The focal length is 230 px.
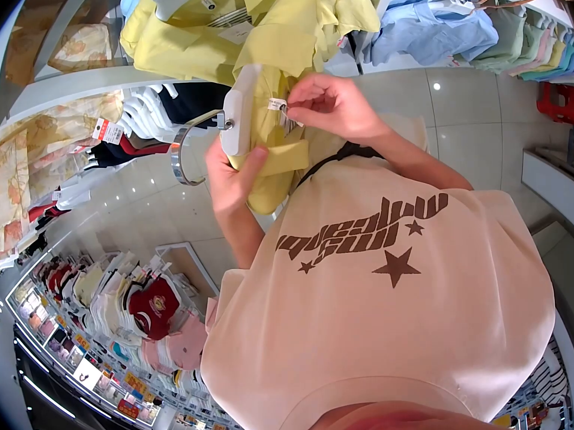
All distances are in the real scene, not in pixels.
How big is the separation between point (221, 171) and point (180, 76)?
42.2cm

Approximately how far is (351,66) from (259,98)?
1206 millimetres

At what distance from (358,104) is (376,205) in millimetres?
134

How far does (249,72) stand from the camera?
21.0cm

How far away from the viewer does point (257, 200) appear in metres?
0.349

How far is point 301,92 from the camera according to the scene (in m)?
0.280

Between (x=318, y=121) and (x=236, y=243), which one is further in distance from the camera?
(x=236, y=243)

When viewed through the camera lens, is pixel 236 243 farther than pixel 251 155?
Yes

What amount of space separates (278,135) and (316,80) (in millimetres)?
111

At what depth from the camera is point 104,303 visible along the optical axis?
1.290 m

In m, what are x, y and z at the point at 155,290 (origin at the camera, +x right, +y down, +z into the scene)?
(-1.088, 0.613, 1.591)

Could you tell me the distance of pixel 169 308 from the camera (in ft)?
5.443

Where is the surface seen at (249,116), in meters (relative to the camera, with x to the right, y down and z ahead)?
(-0.045, -0.117, 0.254)

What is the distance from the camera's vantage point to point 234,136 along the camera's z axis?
0.220m

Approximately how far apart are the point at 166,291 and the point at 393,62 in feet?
7.682

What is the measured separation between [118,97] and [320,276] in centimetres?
54.6

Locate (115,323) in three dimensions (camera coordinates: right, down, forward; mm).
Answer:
(-1407, 862, 1318)

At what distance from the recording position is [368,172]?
1.088 feet

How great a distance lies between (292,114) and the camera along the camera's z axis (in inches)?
11.12

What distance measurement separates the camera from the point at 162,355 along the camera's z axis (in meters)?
1.601
